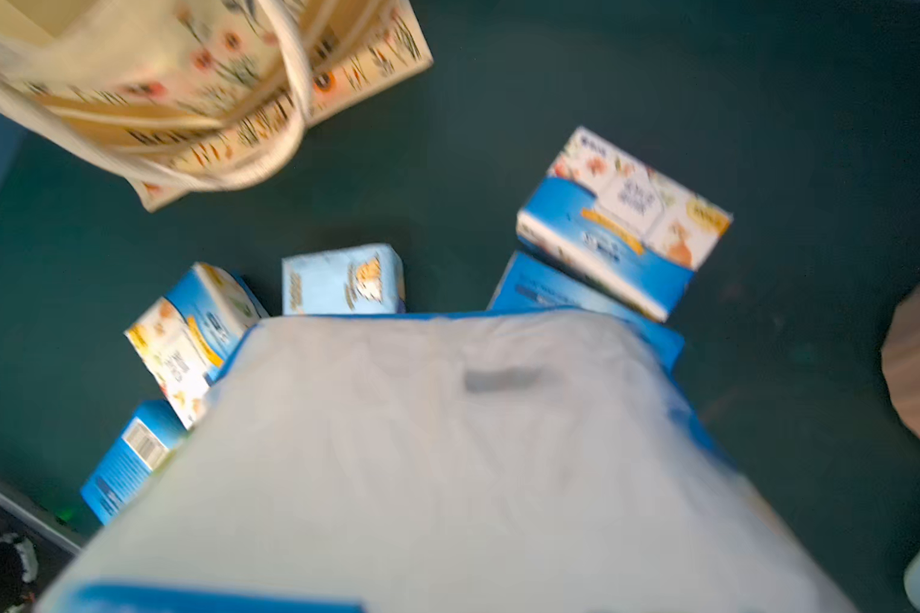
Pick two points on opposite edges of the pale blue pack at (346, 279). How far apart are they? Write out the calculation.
True span ~ 10.8 cm
Edges: (282, 281), (403, 278)
Span in pixels = sqrt((403 - 282)**2 + (281 - 278)**2) = 121 px
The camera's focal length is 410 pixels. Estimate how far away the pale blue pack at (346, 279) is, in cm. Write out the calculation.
Distance = focal length * true span / span in pixels = 410 * 10.8 / 121 = 36.6 cm
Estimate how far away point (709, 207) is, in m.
0.311
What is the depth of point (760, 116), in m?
0.374
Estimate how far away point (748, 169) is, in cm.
36.7
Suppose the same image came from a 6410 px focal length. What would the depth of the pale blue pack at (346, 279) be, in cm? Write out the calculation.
Distance = focal length * true span / span in pixels = 6410 * 10.8 / 121 = 572.1 cm
